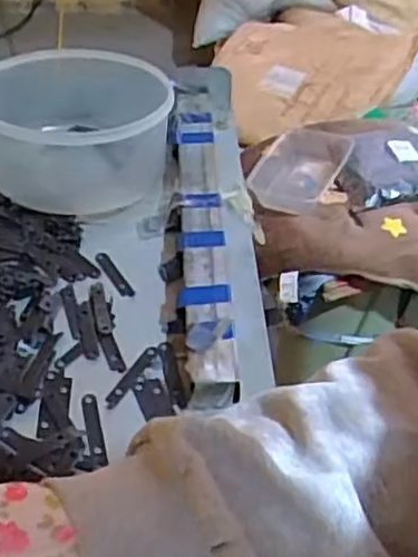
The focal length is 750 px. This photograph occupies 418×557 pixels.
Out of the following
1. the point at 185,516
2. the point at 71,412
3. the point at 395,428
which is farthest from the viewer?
the point at 71,412

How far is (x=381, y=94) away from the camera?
204.5 centimetres

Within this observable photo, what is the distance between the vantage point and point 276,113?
6.623ft

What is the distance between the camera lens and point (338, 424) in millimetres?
339

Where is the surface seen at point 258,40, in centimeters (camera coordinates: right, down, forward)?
(13.5, -65.9, 214.9)

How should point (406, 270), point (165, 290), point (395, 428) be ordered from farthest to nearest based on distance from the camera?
point (406, 270) → point (165, 290) → point (395, 428)

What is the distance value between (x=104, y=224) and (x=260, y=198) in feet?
1.72

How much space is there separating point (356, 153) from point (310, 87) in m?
1.00

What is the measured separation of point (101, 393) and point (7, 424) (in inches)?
2.28

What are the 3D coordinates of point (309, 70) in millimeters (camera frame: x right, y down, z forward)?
(267, -553, 2063)

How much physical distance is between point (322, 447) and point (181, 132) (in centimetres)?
36.5

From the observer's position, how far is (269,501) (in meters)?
0.31

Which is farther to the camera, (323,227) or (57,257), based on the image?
(323,227)

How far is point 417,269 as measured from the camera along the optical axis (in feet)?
3.25

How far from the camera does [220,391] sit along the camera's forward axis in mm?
422

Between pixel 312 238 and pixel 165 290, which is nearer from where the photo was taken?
pixel 165 290

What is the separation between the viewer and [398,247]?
993 mm

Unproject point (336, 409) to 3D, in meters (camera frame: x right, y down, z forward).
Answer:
(0.058, 0.060, 0.341)

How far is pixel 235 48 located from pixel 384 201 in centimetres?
120.8

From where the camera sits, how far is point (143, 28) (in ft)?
9.03

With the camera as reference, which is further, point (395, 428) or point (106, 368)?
point (106, 368)

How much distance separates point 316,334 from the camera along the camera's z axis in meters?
1.07

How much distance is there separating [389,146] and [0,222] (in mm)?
715
